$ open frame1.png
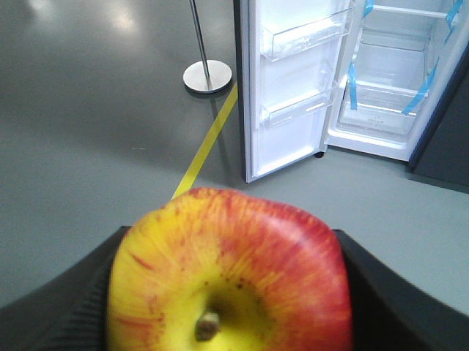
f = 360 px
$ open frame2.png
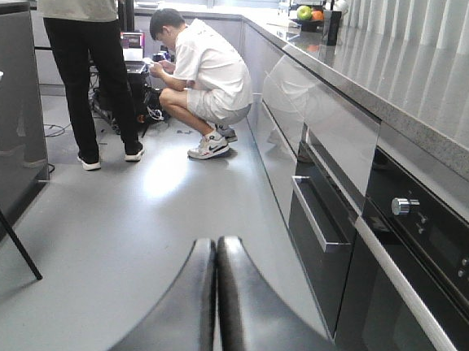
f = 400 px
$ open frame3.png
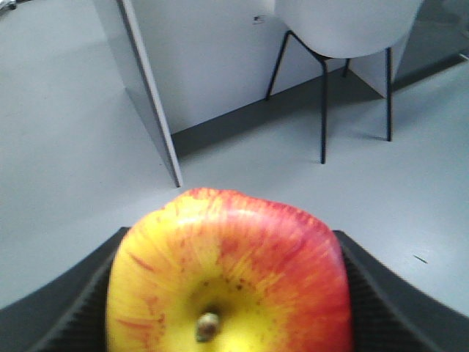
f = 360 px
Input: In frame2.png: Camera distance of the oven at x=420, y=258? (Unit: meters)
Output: 0.74m.
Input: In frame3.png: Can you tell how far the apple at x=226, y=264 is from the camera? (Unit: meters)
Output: 0.09m.
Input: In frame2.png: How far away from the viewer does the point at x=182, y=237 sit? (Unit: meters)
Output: 1.82m.
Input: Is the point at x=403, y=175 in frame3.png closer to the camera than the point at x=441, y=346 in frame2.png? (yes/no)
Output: No.
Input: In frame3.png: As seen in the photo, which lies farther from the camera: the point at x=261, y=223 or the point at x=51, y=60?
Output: The point at x=51, y=60.
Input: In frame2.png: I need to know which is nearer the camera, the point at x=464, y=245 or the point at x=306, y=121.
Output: The point at x=464, y=245.
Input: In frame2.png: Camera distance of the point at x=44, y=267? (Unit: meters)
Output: 1.60m.
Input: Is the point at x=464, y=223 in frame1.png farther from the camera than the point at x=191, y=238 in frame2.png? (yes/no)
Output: No.
